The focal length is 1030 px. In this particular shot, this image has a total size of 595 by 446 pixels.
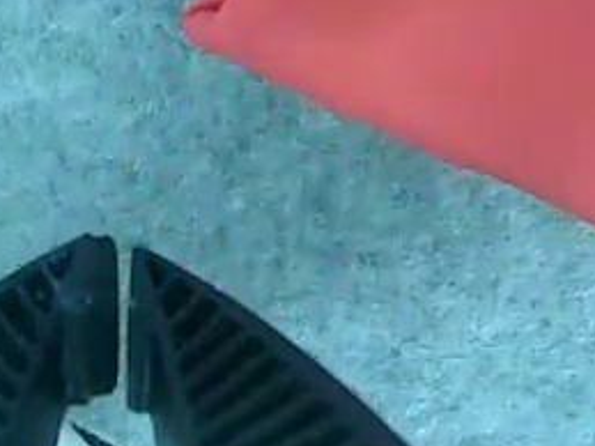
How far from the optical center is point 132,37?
0.678 feet

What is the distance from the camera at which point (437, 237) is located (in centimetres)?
23.7

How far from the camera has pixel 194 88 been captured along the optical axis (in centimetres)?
21.4

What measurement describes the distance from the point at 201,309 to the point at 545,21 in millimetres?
75

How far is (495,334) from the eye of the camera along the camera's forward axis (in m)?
0.252

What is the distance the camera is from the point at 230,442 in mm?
100

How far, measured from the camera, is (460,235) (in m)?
0.237

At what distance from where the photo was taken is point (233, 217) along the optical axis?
0.232m

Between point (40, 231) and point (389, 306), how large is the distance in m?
0.082

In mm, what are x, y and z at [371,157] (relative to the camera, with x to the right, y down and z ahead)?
(16, -14, 225)

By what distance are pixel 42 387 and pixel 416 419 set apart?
0.542ft

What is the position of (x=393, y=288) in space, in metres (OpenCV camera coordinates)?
(0.022, 0.015, 0.243)

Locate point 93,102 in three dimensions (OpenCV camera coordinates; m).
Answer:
(-0.043, -0.025, 0.214)

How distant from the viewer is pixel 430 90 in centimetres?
16.2

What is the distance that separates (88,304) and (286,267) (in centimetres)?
12.2

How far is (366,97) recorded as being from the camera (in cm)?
16.1

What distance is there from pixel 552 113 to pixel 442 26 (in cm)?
2.3
